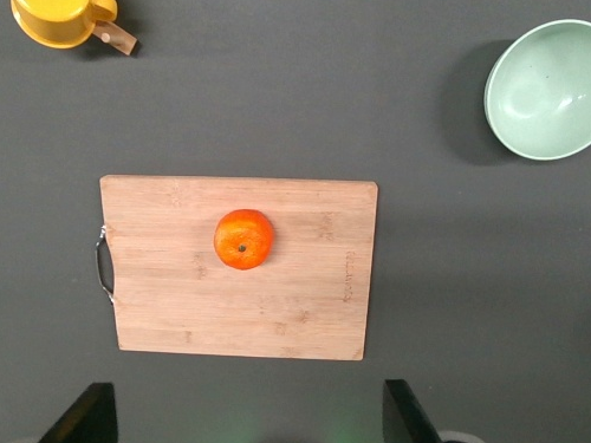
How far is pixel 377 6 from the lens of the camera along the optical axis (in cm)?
49.8

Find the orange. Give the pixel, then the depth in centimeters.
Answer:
(244,239), 50.1 centimeters

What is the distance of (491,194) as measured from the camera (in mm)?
553

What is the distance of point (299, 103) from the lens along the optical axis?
52.7 cm

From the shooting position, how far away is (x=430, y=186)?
0.551 m

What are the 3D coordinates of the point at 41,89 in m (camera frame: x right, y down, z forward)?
(-0.295, -0.154, 0.525)

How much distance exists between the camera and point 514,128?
0.513 metres

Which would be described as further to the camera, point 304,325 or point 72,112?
point 304,325

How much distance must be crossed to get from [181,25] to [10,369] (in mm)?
528

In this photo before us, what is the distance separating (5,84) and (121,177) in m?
0.169

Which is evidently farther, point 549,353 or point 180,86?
point 549,353

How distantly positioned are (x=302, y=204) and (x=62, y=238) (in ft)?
1.020

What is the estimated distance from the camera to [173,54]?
51.4 cm

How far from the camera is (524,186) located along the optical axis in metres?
0.550

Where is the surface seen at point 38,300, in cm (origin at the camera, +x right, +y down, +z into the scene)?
(-34.7, 10.7, 60.0)

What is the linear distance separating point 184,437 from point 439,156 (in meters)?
0.528

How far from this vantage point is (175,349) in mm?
606

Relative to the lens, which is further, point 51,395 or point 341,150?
point 51,395
